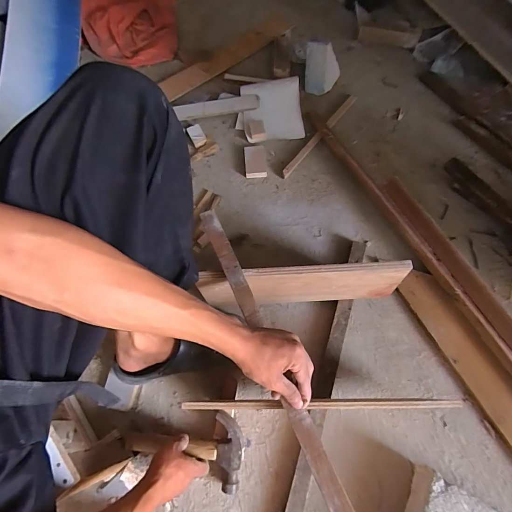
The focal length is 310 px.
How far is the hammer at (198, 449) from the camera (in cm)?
55.4
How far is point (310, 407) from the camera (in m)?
0.443
